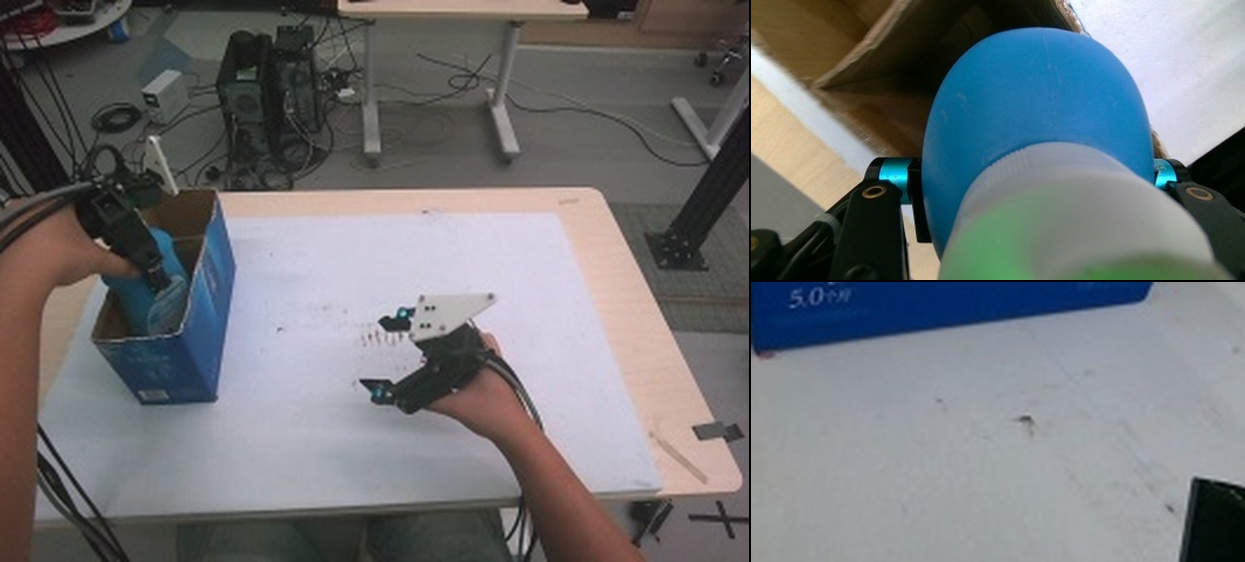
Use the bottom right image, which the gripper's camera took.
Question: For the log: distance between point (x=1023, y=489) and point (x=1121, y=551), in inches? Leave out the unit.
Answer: 1.9

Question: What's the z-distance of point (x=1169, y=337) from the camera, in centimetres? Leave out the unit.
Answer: 39.6

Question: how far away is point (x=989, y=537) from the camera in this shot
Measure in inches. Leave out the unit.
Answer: 9.9

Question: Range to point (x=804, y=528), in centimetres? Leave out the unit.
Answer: 23.4

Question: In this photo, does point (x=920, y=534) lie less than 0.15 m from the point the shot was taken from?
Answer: no

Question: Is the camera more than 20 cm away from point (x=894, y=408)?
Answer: yes

